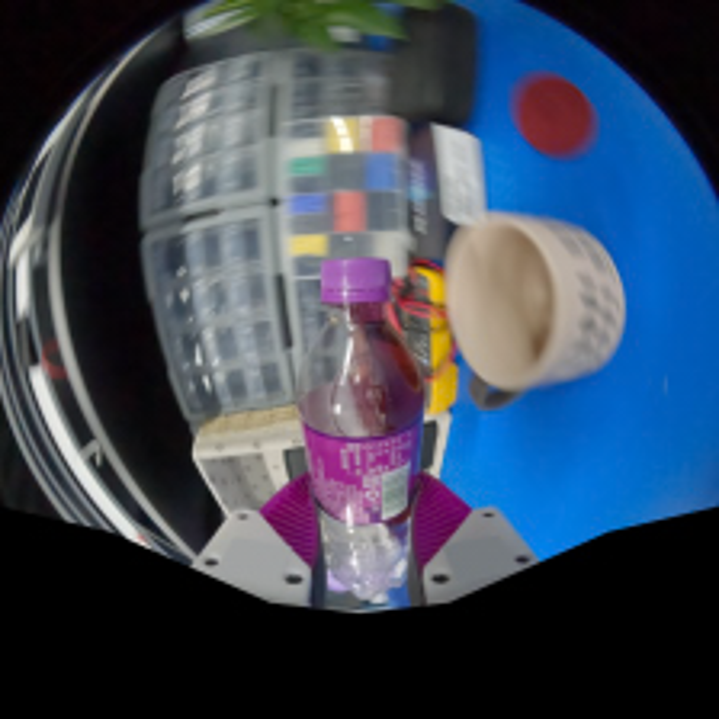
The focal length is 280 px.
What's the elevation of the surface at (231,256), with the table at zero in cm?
25.4 cm
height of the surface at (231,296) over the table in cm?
26.1 cm
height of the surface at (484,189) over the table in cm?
0.0 cm
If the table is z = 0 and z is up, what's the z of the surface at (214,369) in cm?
30.5 cm
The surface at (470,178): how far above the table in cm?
1.9 cm
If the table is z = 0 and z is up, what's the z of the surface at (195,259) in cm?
30.2 cm
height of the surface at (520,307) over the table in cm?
2.9 cm
